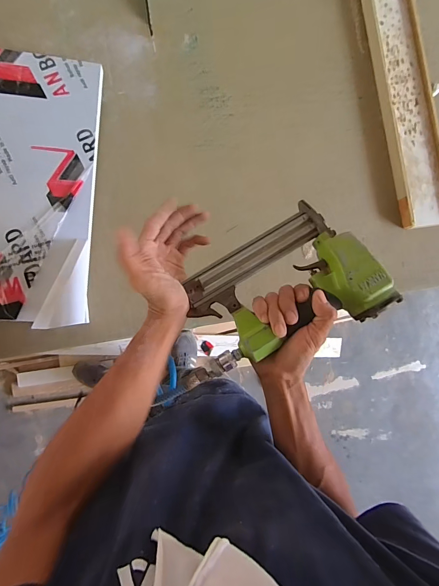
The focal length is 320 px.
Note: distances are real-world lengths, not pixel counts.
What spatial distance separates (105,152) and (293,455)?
0.616 m

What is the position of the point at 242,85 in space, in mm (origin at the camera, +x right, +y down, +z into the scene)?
(50, -449, 687)

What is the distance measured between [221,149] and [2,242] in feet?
1.518

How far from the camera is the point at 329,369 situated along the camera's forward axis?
148.3cm

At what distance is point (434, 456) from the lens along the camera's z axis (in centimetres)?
148.1

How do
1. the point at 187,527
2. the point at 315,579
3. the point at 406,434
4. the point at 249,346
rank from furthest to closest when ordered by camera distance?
the point at 406,434 → the point at 249,346 → the point at 187,527 → the point at 315,579

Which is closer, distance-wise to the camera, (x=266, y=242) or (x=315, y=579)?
(x=315, y=579)

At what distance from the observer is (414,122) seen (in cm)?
71.8

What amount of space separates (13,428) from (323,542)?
138.8 centimetres

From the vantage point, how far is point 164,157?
0.661 m

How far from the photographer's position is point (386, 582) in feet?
0.766

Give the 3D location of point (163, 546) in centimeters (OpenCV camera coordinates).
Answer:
(-4.3, 19.5, 24.4)

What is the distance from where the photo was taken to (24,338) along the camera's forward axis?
57.6 cm

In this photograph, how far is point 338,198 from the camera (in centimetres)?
68.0

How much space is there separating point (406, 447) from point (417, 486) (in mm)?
206

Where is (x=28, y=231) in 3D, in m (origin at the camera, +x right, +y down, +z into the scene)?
(-0.344, -0.110, 0.571)

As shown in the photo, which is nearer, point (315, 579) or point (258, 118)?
point (315, 579)

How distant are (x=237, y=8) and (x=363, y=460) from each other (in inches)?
65.61

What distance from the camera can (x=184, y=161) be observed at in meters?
0.671

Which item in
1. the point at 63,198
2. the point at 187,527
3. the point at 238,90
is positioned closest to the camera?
the point at 187,527

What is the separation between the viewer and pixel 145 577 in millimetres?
226

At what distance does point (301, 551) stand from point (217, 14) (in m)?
0.905
